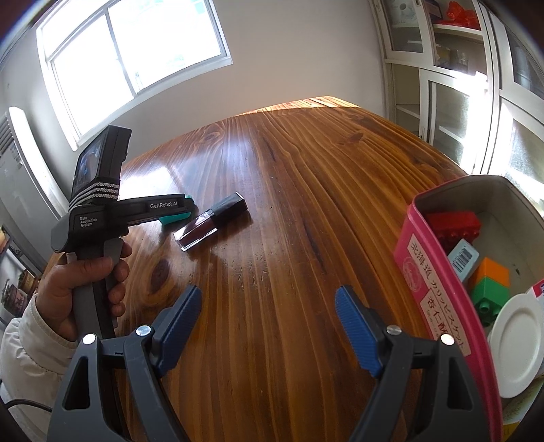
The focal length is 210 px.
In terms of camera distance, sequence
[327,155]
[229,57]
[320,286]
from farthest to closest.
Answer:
[229,57], [327,155], [320,286]

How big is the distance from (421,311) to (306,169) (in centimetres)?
23.3

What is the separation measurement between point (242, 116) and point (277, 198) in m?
0.52

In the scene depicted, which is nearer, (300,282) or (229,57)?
(300,282)

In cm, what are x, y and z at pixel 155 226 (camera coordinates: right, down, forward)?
(-16.7, -0.8, 28.0)

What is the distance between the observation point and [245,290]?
175 mm

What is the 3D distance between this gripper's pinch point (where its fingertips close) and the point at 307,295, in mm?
44

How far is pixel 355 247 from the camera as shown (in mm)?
178

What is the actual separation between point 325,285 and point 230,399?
0.381 ft

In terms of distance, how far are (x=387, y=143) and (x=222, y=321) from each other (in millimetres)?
363

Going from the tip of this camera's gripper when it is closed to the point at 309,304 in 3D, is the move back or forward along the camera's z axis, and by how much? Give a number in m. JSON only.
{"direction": "forward", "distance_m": 0.023}

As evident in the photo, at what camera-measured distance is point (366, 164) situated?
0.27 meters

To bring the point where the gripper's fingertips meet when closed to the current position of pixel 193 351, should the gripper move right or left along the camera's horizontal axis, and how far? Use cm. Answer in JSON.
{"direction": "left", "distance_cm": 6.2}

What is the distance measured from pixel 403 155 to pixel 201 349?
0.37 metres

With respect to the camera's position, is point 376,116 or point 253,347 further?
point 376,116

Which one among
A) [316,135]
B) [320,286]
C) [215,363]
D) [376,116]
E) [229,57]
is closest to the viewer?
[215,363]

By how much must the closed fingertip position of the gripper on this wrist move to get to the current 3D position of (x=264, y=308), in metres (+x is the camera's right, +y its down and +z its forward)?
(-0.005, 0.024, 0.030)

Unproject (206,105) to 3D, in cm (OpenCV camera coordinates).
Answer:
(-36.8, -75.1, 103.8)

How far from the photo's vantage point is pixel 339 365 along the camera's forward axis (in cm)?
11.4

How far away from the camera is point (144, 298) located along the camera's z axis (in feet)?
0.63

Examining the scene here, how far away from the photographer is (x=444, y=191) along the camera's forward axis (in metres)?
0.12

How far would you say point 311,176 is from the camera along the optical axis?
0.27 meters

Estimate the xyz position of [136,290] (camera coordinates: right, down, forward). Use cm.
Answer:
(-15.3, 6.8, 20.2)

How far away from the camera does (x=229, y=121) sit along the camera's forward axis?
0.62 meters

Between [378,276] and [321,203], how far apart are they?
10.7cm

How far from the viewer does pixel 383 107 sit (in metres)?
1.11

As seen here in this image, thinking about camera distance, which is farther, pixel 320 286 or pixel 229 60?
pixel 229 60
